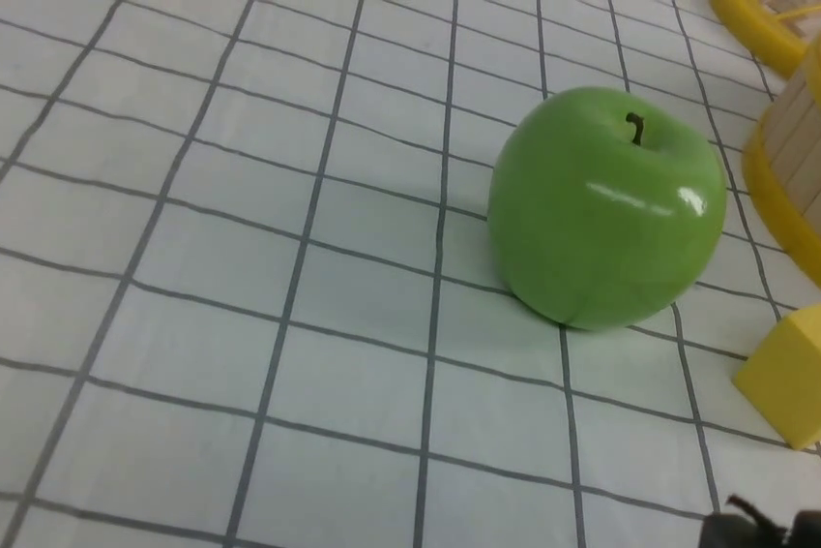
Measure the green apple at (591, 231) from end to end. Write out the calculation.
Real size ~ 7.7 cm
Opposite edges: (548, 318), (654, 106)
Size in pixels = sqrt((654 - 548)**2 + (318 - 106)**2) = 237 px
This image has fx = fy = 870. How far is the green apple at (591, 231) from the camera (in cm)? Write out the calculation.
Depth = focal length * real size / size in pixels = 870 * 7.7 / 237 = 28.3 cm
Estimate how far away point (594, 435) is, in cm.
27.8
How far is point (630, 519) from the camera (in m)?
0.258
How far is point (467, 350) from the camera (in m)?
0.287
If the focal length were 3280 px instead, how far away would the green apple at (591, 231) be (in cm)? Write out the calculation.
Depth = focal length * real size / size in pixels = 3280 * 7.7 / 237 = 106.6 cm
